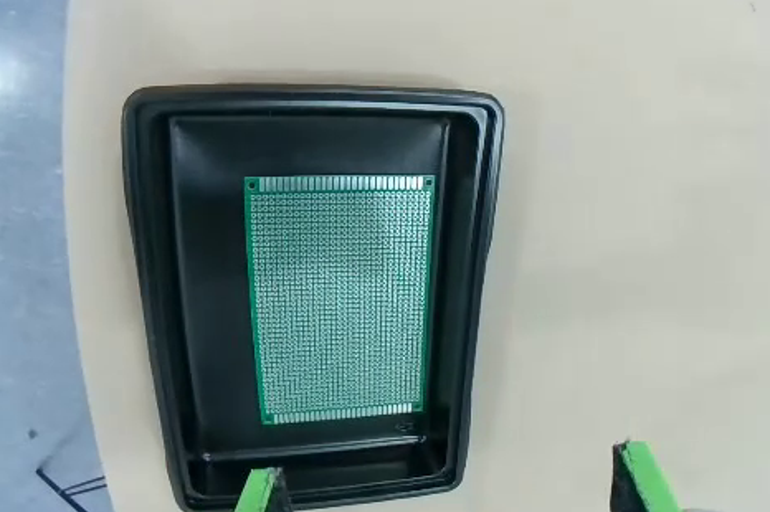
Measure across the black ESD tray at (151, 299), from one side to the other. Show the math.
True size ≈ 13.4 cm
Opposite edges: (142, 300), (480, 300)
Size in pixels = 480 − 142 = 338 px
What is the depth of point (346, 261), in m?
0.25
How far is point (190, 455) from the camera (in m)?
0.24
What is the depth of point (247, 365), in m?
0.26
